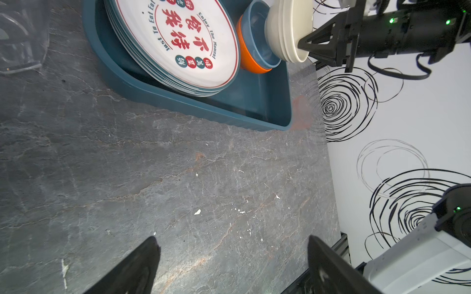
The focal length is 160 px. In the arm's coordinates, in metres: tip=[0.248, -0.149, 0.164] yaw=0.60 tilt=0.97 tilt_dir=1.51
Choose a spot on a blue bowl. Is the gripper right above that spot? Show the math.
Blue bowl: at (273, 60)
Going straight down, the gripper lands at: (147, 217)
Gap right in the picture ≈ 0.191 m
Gap up in the picture ≈ 0.279 m
Picture right, in the arm's axes = (cos(yaw), sin(yaw)) = (cos(0.60), sin(0.60)) = (0.825, 0.565)
Picture up, in the arm's axes = (-sin(yaw), cos(yaw)) = (-0.565, 0.825)
Move = gap right · picture right + gap up · picture up = 0.191 · (0.825, 0.565) + 0.279 · (-0.565, 0.825) = (0.000, 0.338) m
New position = tip + move = (0.248, -0.149) + (0.000, 0.338) = (0.248, 0.189) m
Length of the move = √(0.000² + 0.338²) = 0.338 m
Lined up (within 0.02 m)? 0.338 ≥ 0.02, so no
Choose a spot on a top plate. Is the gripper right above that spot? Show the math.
Top plate: at (184, 33)
Going straight down, the gripper lands at: (147, 217)
Gap right in the picture ≈ 0.015 m
Gap up in the picture ≈ 0.254 m
Picture right, in the arm's axes = (cos(yaw), sin(yaw)) = (cos(0.60), sin(0.60)) = (0.825, 0.565)
Picture up, in the arm's axes = (-sin(yaw), cos(yaw)) = (-0.565, 0.825)
Move = gap right · picture right + gap up · picture up = 0.015 · (0.825, 0.565) + 0.254 · (-0.565, 0.825) = (-0.131, 0.218) m
New position = tip + move = (0.248, -0.149) + (-0.131, 0.218) = (0.117, 0.069) m
Length of the move = √((-0.131)² + 0.218²) = 0.254 m
Lined up (within 0.02 m)? 0.254 ≥ 0.02, so no
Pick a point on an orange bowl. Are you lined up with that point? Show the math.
Orange bowl: at (249, 64)
Going straight down, the gripper lands at: (147, 217)
Gap right in the picture ≈ 0.147 m
Gap up in the picture ≈ 0.263 m
Picture right, in the arm's axes = (cos(yaw), sin(yaw)) = (cos(0.60), sin(0.60)) = (0.825, 0.565)
Picture up, in the arm's axes = (-sin(yaw), cos(yaw)) = (-0.565, 0.825)
Move = gap right · picture right + gap up · picture up = 0.147 · (0.825, 0.565) + 0.263 · (-0.565, 0.825) = (-0.027, 0.300) m
New position = tip + move = (0.248, -0.149) + (-0.027, 0.300) = (0.221, 0.151) m
Length of the move = √((-0.027)² + 0.300²) = 0.301 m
Lined up (within 0.02 m)? 0.301 ≥ 0.02, so no
